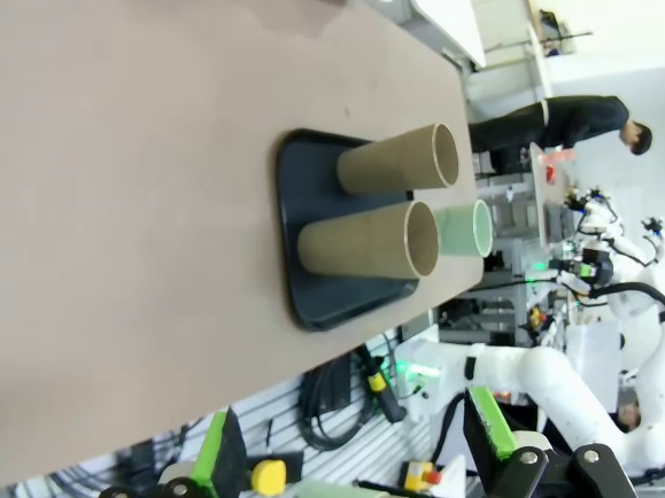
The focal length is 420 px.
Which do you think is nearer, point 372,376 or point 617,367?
point 372,376

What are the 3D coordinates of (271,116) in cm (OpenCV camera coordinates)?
(-7.5, -16.3, 49.5)

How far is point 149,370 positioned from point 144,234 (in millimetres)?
126

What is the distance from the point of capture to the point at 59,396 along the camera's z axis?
10.99 inches

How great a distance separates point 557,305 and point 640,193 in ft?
7.891

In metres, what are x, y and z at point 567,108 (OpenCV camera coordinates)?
(1.361, -0.812, 2.068)

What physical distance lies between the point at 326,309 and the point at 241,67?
328mm

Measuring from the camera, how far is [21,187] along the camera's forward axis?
267mm

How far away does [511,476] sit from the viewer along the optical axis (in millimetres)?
80

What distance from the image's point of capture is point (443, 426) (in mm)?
1114

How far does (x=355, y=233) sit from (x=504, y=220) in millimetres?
3696

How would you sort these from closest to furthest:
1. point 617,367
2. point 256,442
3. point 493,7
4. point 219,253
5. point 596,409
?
point 219,253, point 256,442, point 596,409, point 617,367, point 493,7

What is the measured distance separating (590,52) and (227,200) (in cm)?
405.5

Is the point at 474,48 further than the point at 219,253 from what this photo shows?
Yes

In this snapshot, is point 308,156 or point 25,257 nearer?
point 25,257

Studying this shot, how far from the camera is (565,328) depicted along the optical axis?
7.893 feet

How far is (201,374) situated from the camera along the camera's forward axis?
398 millimetres

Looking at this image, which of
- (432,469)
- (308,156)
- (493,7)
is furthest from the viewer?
(493,7)

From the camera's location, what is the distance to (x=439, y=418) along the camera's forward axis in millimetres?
1183

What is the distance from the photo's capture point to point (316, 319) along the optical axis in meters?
0.539

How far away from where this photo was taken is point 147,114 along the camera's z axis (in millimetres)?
362

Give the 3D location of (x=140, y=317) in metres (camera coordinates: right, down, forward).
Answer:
(-0.174, 0.062, 0.351)

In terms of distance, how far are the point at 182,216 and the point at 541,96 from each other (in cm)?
374.4
